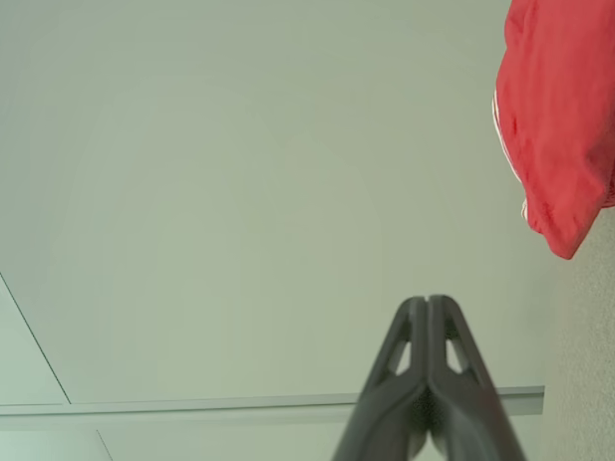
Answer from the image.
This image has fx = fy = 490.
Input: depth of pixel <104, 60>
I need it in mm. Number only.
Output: 510
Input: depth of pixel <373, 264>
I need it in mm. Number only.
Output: 518
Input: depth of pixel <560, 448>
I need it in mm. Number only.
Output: 326
